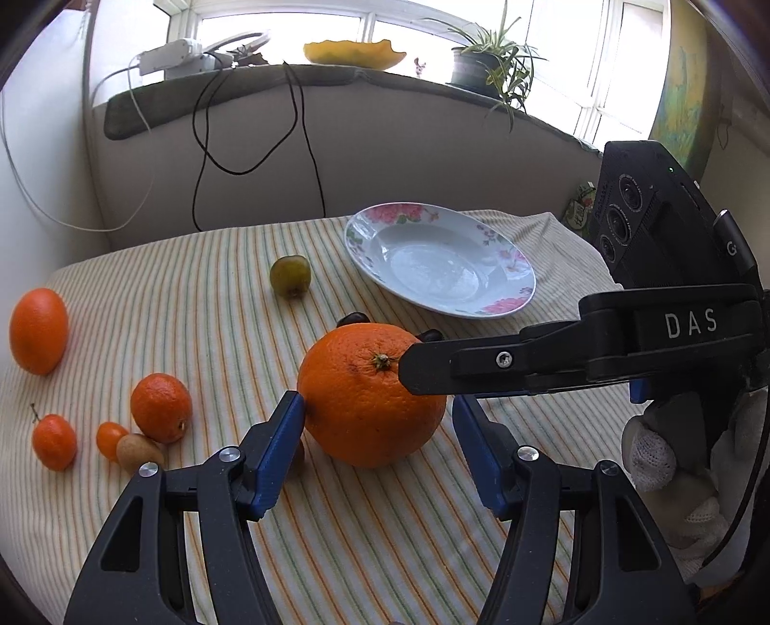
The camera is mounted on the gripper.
Input: If a depth image from this camera shows near things brighter, would the big orange at <362, 415> appear brighter than the green fruit at <289, 272>?
Output: yes
Input: Which would a tape measure from the camera show a bigger reading for, the big orange at <362, 415> or the green fruit at <289, 272>?
Output: the green fruit
